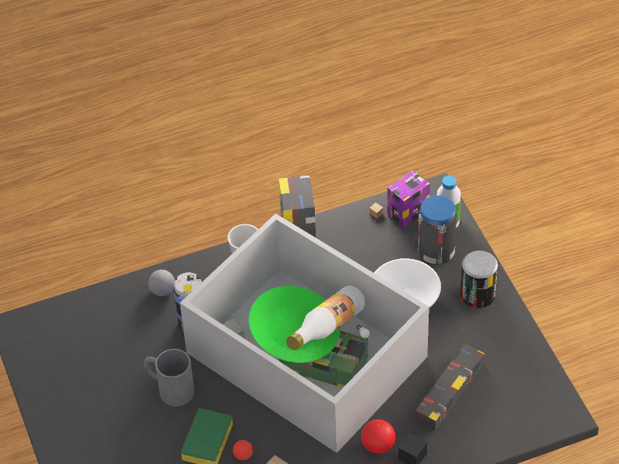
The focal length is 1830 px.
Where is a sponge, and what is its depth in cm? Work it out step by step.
Position in the image: (206, 437)
Edge pixels: (188, 430), (224, 444)
Span in the image = sqrt((224 - 188)**2 + (444 - 430)**2) = 39 px
Physical span ~ 7.9 cm
Depth = focal length * physical span / span in the image = 1830 * 7.9 / 39 = 370.7 cm
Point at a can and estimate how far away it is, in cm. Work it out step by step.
Position in the image: (478, 279)
Edge pixels: (477, 308), (480, 251)
Span in the image = sqrt((480 - 477)**2 + (308 - 251)**2) = 57 px
Physical span ~ 12.5 cm
Depth = focal length * physical span / span in the image = 1830 * 12.5 / 57 = 401.3 cm
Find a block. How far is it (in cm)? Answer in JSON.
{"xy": [376, 210], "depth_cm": 402.1}
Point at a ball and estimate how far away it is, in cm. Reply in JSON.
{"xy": [242, 450], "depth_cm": 360.9}
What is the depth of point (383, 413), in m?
3.700
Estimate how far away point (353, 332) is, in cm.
383.0
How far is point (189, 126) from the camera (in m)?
5.201
